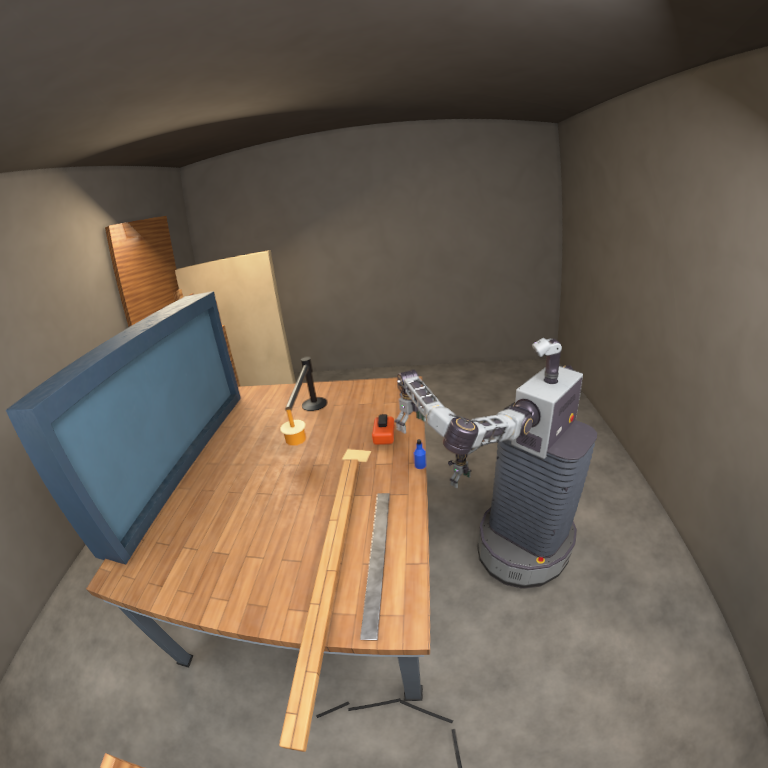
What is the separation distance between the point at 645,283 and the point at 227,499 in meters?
3.14

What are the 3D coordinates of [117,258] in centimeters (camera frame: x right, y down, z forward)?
(-252.5, -118.9, 279.8)

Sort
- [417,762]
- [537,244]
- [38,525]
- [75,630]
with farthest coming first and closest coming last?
1. [537,244]
2. [38,525]
3. [75,630]
4. [417,762]

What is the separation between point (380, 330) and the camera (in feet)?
15.09

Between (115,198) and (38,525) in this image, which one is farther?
(115,198)

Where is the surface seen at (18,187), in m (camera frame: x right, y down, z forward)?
(-2.737, -1.471, 1.564)

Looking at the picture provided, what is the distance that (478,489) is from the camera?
2691mm

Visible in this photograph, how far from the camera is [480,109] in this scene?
2943 millimetres

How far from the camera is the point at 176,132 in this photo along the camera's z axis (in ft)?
7.63

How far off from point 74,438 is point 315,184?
3697 millimetres

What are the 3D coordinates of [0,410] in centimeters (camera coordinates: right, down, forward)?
(-264.3, 18.3, 161.5)

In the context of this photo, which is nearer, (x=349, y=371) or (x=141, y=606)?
(x=141, y=606)

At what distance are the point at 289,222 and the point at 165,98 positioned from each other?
2.48 metres

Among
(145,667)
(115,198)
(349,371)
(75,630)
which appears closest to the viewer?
(145,667)

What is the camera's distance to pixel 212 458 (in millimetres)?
1953

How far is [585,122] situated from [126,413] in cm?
429.0

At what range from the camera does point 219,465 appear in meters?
1.89

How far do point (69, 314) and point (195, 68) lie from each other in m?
2.19

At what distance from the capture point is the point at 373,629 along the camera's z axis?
3.356 ft

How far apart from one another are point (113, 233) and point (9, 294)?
4.240 ft

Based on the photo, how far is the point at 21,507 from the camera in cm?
168.8

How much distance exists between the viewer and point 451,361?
472.5 cm

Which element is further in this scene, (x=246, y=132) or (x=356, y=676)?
(x=246, y=132)
